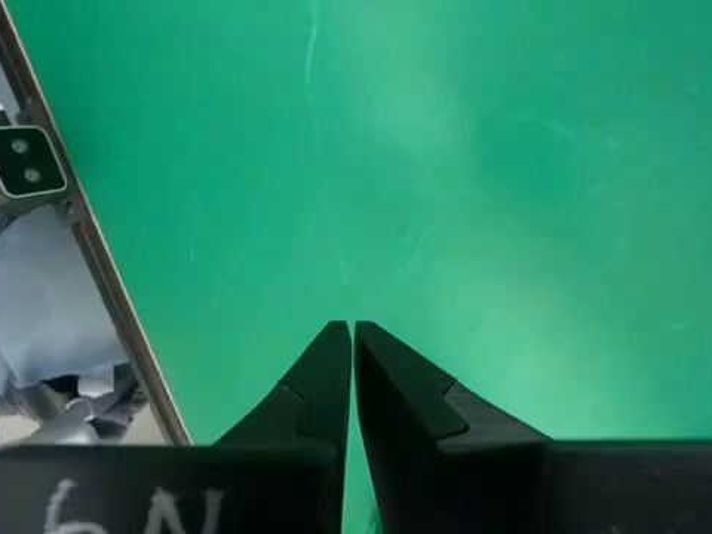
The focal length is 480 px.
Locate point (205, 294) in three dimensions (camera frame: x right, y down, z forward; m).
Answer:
(-0.094, 0.017, 0.294)

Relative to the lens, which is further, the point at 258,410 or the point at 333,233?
the point at 333,233

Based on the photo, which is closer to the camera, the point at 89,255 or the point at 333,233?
the point at 333,233

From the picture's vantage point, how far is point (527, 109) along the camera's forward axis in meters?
0.227

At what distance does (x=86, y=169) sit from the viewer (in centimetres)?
29.3

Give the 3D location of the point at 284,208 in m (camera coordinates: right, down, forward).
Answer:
(-0.041, -0.033, 0.267)

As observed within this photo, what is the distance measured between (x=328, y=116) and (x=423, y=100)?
1.91 inches

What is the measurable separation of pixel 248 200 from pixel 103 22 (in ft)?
0.445

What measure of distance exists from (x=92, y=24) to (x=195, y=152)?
9.8cm

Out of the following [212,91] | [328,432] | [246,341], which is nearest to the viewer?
[328,432]

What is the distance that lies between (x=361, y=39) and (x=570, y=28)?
93mm

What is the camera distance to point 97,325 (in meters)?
0.377

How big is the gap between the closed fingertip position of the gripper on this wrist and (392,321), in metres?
0.161

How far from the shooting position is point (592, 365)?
0.250 m

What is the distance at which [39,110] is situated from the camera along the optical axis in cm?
28.7

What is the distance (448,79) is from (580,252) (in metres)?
0.103

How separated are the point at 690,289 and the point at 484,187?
10.2 cm

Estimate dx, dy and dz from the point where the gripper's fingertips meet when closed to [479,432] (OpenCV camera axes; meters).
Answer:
(0.015, 0.003, -0.048)

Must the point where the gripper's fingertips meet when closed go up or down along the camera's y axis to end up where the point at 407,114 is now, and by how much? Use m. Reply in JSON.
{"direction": "up", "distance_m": 0.092}

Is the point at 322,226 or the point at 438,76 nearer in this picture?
the point at 438,76

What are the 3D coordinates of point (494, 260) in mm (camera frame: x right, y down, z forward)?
(68, -3, 248)

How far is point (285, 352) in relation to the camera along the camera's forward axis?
0.954 ft

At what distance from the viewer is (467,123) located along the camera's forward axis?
0.234 metres

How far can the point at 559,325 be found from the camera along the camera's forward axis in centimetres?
24.8

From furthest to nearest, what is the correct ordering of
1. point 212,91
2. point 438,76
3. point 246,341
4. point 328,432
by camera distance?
point 246,341 > point 212,91 > point 438,76 > point 328,432

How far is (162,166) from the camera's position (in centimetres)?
27.9

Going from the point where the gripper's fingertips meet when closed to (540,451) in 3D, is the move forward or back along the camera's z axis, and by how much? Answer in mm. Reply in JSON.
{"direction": "back", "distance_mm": 72}
